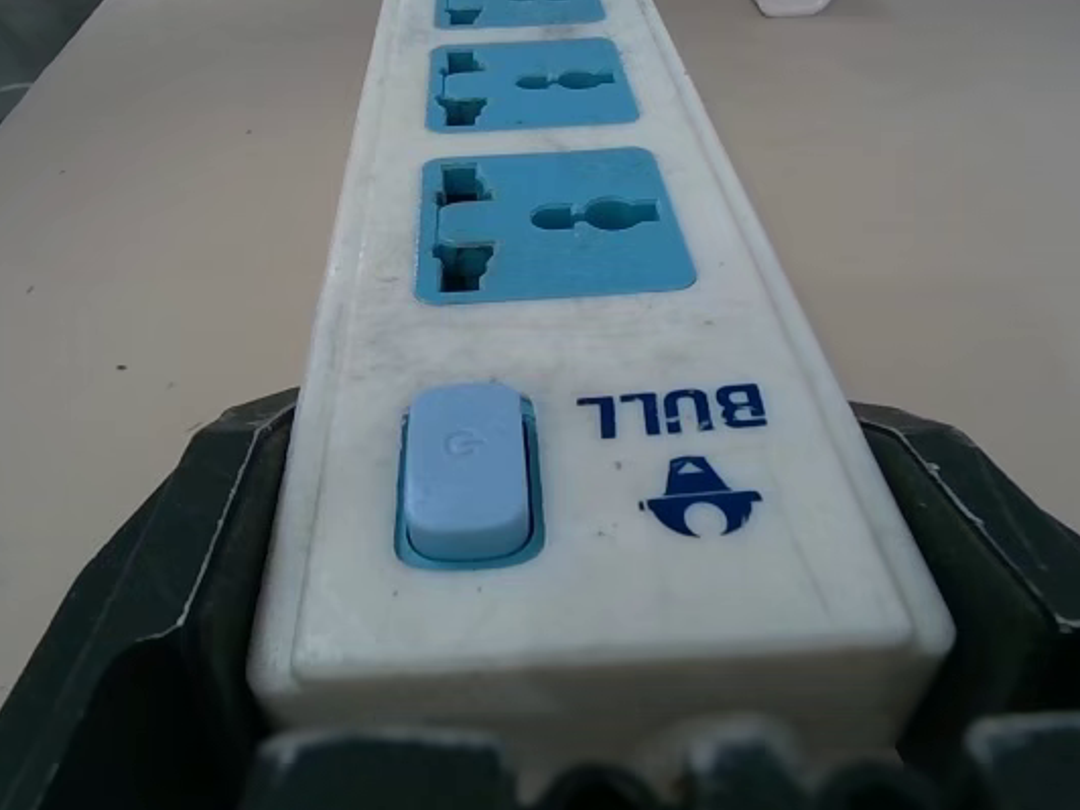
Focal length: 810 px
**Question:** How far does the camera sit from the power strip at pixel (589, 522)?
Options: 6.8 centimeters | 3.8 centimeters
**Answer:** 6.8 centimeters

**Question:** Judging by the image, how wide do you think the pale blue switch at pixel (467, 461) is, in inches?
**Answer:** 0.4 inches

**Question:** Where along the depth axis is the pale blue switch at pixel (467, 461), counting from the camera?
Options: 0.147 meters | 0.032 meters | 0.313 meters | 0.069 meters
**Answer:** 0.069 meters

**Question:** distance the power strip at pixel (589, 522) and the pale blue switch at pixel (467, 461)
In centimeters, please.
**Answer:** 1.2 centimeters

